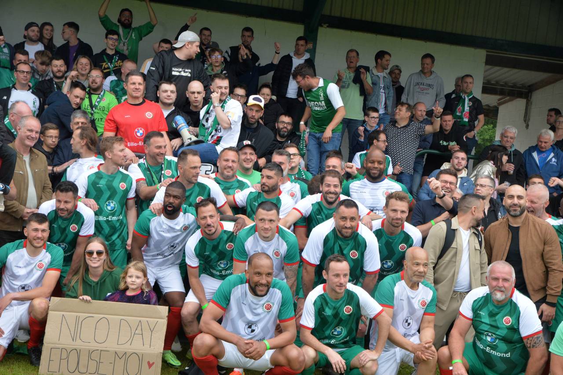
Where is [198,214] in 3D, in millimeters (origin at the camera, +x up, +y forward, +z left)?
(-273, 6324, 851)

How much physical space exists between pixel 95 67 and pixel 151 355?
250 inches

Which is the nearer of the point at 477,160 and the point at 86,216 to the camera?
the point at 86,216

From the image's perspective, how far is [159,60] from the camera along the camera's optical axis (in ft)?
30.3

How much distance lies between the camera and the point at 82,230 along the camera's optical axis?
6551mm

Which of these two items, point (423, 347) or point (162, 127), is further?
point (162, 127)

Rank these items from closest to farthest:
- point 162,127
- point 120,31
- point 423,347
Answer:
1. point 423,347
2. point 162,127
3. point 120,31

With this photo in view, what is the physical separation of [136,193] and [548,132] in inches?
290

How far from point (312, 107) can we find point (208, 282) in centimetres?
423

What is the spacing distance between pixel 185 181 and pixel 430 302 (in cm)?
296

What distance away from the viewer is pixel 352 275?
6430mm

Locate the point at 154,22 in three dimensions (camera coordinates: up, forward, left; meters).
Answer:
(3.02, 11.26, 2.32)

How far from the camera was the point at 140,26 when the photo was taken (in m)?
11.3

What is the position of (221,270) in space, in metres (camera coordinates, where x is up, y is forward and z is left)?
(-0.89, 6.63, 0.65)

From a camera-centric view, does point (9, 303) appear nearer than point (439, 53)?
Yes

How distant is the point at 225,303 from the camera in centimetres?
574

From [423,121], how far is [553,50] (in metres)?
4.78

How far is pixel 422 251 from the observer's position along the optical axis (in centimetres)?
596

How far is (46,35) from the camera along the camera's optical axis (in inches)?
429

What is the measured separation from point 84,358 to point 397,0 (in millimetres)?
10343

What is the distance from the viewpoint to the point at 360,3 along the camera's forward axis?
13.0m

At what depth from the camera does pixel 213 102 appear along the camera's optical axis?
838 centimetres

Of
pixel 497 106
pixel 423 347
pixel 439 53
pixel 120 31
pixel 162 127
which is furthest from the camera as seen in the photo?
pixel 497 106
